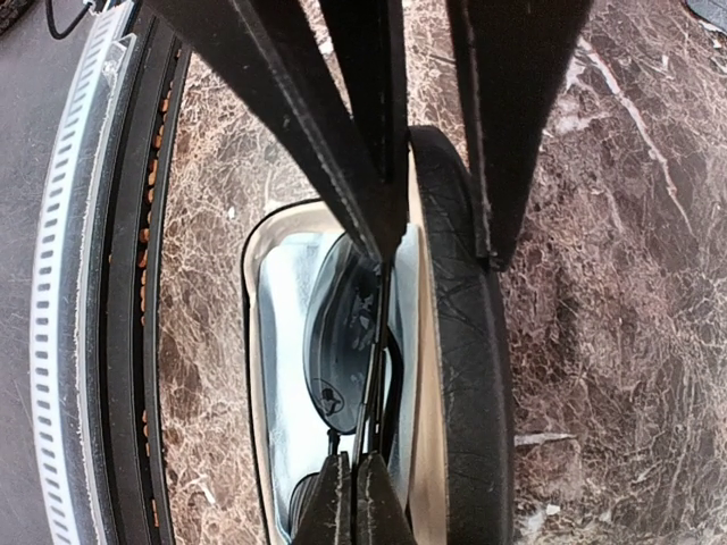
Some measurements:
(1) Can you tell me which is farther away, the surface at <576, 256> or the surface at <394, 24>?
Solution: the surface at <576, 256>
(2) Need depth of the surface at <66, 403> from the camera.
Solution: approximately 18.1 cm
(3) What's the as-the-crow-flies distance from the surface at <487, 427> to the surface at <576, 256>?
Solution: approximately 8.8 cm
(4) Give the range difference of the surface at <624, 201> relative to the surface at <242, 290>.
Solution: approximately -3.5 cm
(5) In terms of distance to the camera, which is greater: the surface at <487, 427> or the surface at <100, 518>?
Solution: the surface at <100, 518>
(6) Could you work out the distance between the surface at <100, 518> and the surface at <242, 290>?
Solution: approximately 17.1 cm
